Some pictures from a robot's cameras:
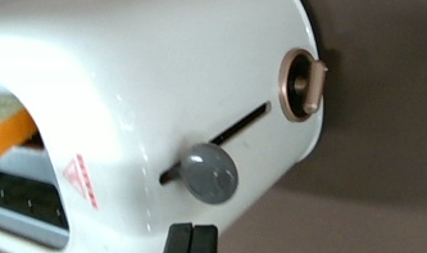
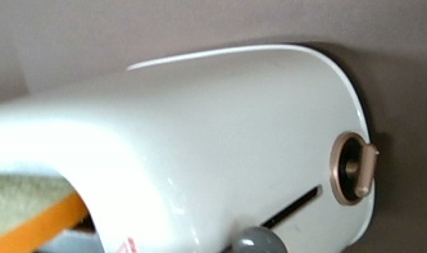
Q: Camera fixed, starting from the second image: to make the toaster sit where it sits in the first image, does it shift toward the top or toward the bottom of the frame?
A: toward the top
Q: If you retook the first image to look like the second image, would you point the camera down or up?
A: up
